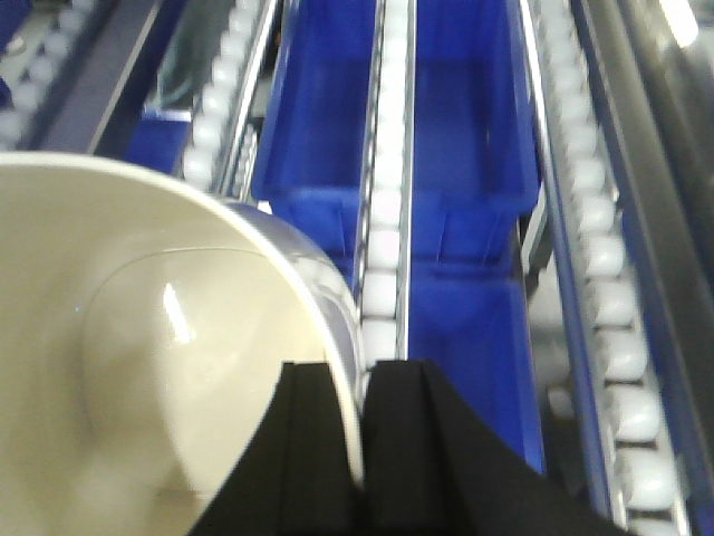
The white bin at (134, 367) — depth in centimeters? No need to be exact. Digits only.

17

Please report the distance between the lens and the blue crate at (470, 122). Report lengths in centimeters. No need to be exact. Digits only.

91

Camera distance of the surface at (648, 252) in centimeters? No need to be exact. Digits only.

40

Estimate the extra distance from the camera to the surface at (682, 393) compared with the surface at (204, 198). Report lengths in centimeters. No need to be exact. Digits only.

24

